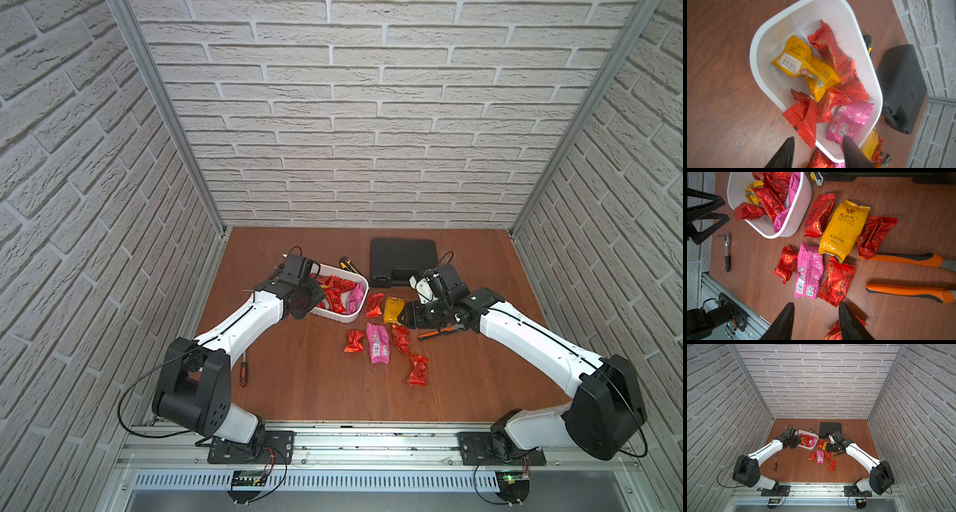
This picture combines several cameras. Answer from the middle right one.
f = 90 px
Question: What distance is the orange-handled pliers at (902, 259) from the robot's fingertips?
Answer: Approximately 6.0 inches.

